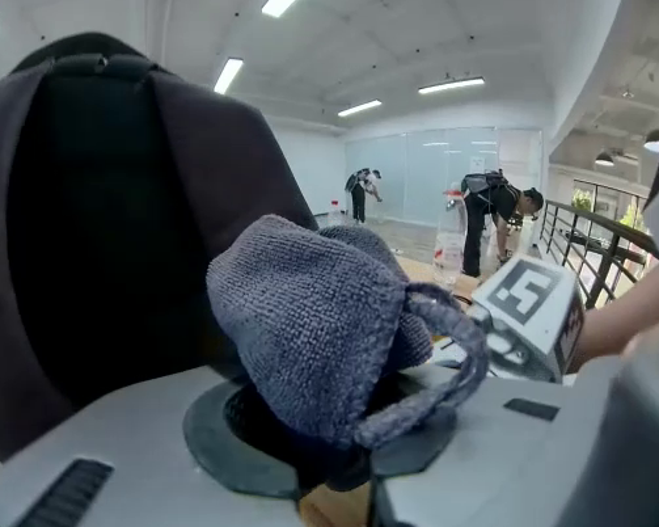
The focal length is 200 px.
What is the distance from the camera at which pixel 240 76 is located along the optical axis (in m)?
2.937

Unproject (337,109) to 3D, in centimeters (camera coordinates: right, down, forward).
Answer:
(29.1, -445.5, 482.2)

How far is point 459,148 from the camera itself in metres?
3.709

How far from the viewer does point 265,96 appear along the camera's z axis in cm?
357.6

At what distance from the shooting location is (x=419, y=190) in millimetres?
4628

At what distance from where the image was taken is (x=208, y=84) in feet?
8.889

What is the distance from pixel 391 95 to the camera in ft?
13.501

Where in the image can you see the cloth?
(315, 308)

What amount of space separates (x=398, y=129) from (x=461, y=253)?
5.357 metres

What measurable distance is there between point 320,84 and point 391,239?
4.133 meters

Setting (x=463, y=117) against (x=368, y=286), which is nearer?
(x=368, y=286)

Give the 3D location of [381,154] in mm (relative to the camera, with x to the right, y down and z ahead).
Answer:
(1476, -2986, 4929)

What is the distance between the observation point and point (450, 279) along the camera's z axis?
0.589 metres

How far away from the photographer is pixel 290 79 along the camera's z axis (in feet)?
11.246

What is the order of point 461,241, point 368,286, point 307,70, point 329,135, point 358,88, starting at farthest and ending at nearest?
point 329,135 → point 358,88 → point 307,70 → point 461,241 → point 368,286

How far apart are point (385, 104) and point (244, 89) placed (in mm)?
3603

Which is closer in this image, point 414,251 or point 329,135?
point 414,251

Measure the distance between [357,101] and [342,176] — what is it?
2.283 metres
